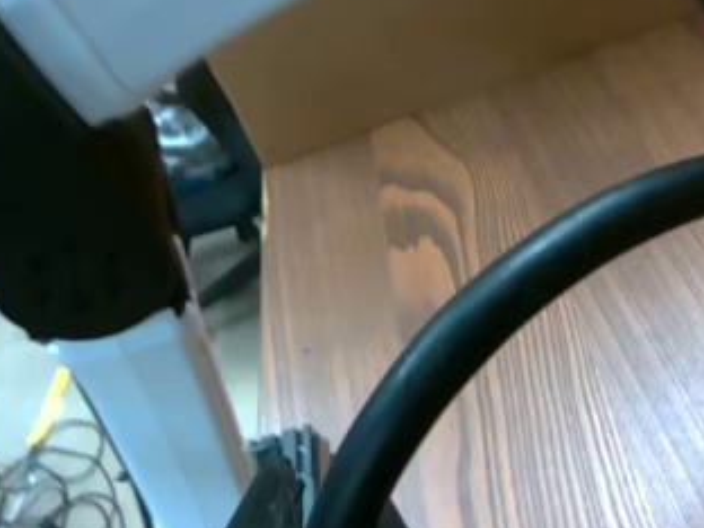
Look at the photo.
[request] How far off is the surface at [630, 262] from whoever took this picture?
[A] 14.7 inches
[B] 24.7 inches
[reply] [B]
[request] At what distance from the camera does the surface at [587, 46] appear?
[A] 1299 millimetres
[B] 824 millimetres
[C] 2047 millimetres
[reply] [B]
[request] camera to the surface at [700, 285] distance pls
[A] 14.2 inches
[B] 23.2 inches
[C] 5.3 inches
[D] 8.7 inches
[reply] [B]
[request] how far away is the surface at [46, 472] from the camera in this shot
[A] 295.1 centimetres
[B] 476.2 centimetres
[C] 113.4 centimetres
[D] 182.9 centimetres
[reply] [D]
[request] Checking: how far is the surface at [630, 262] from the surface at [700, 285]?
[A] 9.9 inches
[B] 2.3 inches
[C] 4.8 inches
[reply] [B]
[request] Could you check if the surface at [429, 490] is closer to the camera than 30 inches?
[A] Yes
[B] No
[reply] [A]
